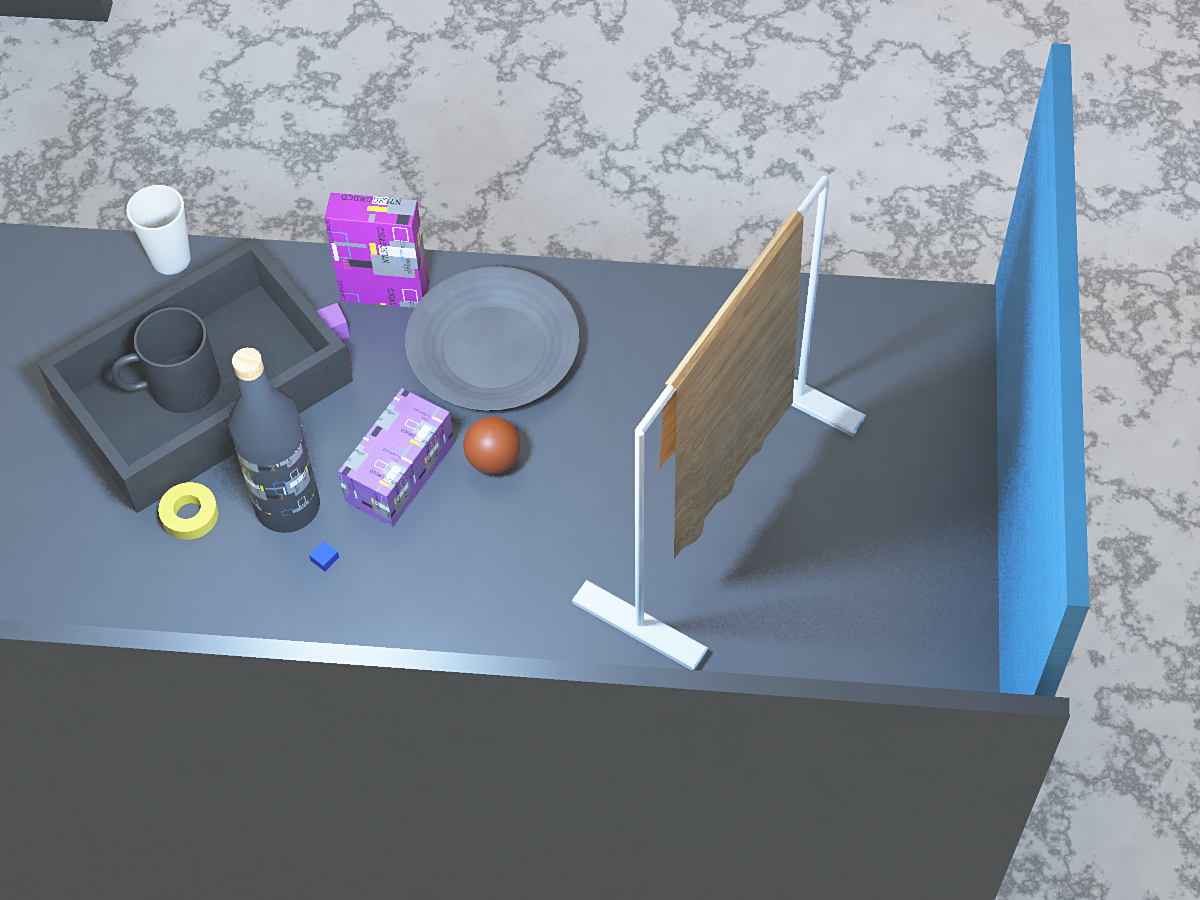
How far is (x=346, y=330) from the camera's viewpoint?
2600 millimetres

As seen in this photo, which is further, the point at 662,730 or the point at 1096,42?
the point at 1096,42

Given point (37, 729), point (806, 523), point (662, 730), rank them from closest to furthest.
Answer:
point (662, 730)
point (37, 729)
point (806, 523)

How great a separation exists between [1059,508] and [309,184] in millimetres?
2100

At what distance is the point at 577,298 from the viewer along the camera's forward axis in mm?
2637

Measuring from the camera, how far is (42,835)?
2521 mm

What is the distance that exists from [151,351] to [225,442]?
6.06 inches

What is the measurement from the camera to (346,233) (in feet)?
8.26

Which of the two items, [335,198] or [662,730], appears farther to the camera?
[335,198]

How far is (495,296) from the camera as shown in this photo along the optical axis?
103.55 inches

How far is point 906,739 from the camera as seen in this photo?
2076 millimetres

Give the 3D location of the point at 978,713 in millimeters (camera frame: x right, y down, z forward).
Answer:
(355, 247, 2011)

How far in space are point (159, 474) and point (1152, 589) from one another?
1.66 meters

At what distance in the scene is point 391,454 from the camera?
2.44m

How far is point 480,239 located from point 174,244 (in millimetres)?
1180

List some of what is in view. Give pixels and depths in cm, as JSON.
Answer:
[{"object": "box", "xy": [396, 457], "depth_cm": 243.8}, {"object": "bottle", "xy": [271, 449], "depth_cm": 231.8}]

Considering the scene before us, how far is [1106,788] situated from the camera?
10.481ft

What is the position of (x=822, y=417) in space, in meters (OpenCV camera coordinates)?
(0.262, -0.038, 2.530)
